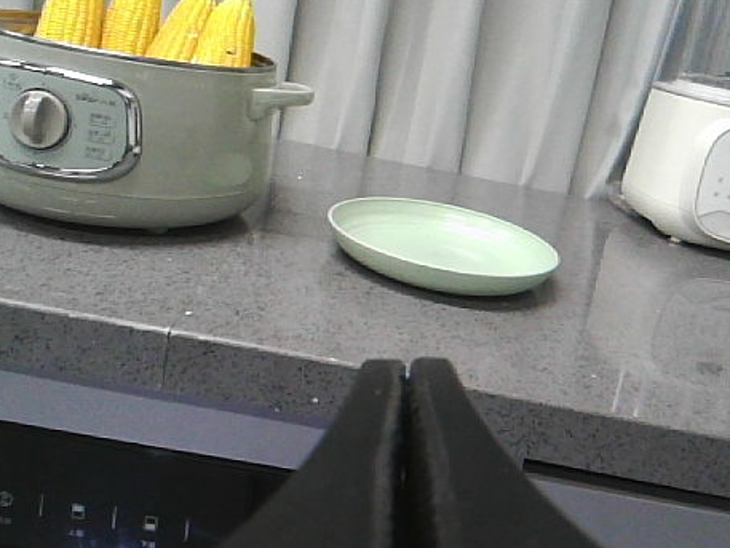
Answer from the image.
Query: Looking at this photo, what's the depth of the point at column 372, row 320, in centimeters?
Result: 53.7 cm.
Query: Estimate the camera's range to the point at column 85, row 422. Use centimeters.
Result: 51.2 cm.
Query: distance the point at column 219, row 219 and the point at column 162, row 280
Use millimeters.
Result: 112 mm.
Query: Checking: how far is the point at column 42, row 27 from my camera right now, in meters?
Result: 0.670 m.
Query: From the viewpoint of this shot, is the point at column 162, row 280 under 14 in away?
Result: No.
